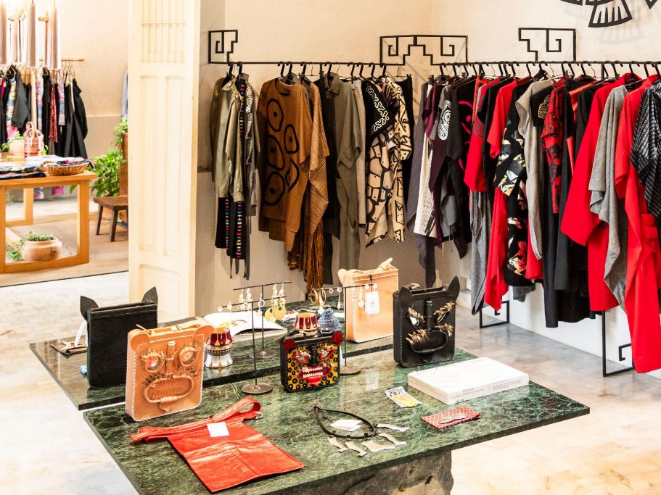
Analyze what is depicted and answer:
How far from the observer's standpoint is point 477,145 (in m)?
4.46

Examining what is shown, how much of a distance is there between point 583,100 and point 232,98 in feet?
6.15

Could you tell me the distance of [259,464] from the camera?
2.05 meters

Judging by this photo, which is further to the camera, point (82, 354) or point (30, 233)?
point (30, 233)

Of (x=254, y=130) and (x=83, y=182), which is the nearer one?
(x=254, y=130)

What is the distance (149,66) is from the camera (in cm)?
479

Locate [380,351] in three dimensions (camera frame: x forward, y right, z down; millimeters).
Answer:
(2896, 173, 358)

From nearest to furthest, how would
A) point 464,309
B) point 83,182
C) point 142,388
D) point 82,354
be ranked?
1. point 142,388
2. point 82,354
3. point 464,309
4. point 83,182

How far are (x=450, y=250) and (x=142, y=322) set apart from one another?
11.5ft

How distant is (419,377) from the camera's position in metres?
2.57

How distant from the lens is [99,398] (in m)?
2.42

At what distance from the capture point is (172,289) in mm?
4911

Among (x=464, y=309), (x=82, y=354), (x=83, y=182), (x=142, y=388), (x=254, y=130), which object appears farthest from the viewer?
(x=83, y=182)

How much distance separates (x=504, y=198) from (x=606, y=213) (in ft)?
2.12

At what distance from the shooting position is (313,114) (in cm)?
478

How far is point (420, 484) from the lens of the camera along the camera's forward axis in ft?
8.23

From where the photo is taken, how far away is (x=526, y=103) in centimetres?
412

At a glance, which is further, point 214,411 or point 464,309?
point 464,309

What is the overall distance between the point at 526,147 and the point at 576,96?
1.12ft

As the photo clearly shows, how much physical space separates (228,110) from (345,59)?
1027 mm

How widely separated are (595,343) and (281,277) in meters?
1.93

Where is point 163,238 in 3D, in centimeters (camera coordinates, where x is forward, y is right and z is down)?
(490, -98, -6)

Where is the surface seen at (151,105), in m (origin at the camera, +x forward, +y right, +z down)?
(4.84, -1.04, -0.83)
